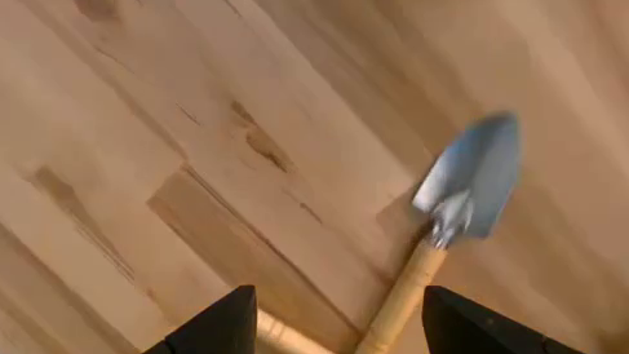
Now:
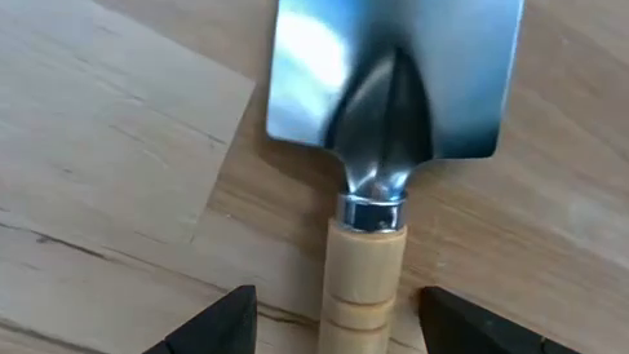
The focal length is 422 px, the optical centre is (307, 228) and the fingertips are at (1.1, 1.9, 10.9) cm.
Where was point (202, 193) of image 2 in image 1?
[374, 212]
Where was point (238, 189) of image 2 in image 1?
[388, 217]
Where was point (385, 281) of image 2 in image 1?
[433, 267]
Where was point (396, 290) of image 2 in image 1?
[430, 275]
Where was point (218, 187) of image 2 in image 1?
[381, 213]
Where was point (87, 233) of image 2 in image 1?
[322, 210]
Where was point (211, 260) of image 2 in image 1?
[364, 239]
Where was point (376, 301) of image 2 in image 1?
[429, 273]
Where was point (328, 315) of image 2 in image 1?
[403, 275]
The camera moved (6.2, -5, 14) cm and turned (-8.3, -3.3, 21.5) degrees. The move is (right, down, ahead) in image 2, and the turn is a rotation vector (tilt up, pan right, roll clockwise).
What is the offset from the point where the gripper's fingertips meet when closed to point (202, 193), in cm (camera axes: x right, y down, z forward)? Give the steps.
Match in image 1: (374, 212)
Lens distortion: small
With the camera's turn undone = (374, 212) rotated by (8.3, 3.3, -21.5) degrees = (378, 122)
Parallax in x = 378 - 202 = 176 px
Pixels from centre = 378 - 307 = 71 px
Depth = (focal length * move right - pixels from centre * move ahead) / parallax = (422 * 6.2 - 71 * 14) / 176 = (2616.4 - 994) / 176 = 1622.4 / 176 = 9.2 cm
Right of the camera = (x - centre x) * depth / focal length = (202 - 307) * 9.2 / 422 = -2.3 cm
Down from the camera = (y - centre y) * depth / focal length = (193 - 228) * 9.2 / 422 = -0.8 cm
Offset = (right, down, depth) - fingertips = (-2.3, -0.8, 9.2) - (1.1, 1.9, 10.9) = (-3.4, -2.7, -1.7) cm
Between the fingers? no
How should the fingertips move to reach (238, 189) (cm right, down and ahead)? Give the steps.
Match in image 1: (388, 217)
Lens distortion: small
With the camera's turn undone = (388, 217) rotated by (8.3, 3.3, -21.5) degrees = (393, 121)
Parallax in x = 393 - 238 = 155 px
Pixels from centre = 393 - 307 = 86 px
Depth = (focal length * move right - pixels from centre * move ahead) / parallax = (422 * 6.2 - 86 * 14) / 155 = (2616.4 - 1204) / 155 = 1412.4 / 155 = 9.1 cm
Right of the camera = (x - centre x) * depth / focal length = (238 - 307) * 9.1 / 422 = -1.5 cm
Down from the camera = (y - centre y) * depth / focal length = (189 - 228) * 9.1 / 422 = -0.8 cm
Offset = (right, down, depth) - fingertips = (-1.5, -0.8, 9.1) - (1.1, 1.9, 10.9) = (-2.6, -2.7, -1.8) cm
Between the fingers? no
